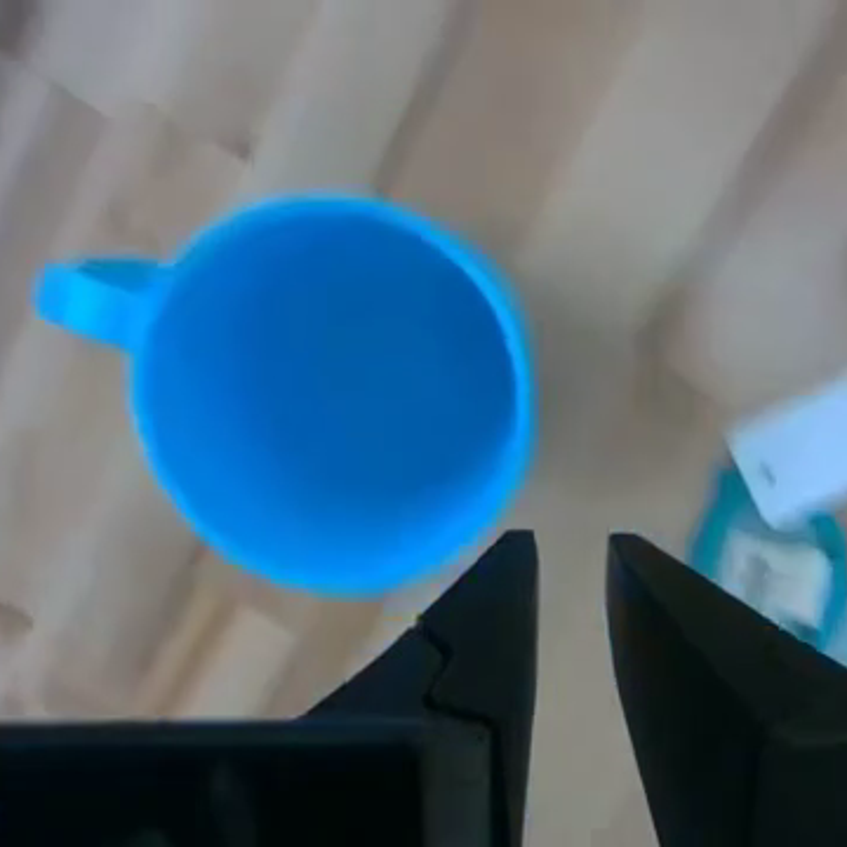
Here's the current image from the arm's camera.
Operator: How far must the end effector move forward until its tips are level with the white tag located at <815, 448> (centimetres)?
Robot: Roughly 15.3 centimetres ahead of the tips.
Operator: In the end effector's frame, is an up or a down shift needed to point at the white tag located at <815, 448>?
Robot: Shift down.
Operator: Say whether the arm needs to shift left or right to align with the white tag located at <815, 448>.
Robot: Right, no doubt.
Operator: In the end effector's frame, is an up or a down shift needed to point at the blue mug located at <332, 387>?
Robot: Go down.
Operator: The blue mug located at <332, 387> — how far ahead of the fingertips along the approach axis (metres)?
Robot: Approx. 0.160 metres.
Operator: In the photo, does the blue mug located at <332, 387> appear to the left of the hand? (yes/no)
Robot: Yes
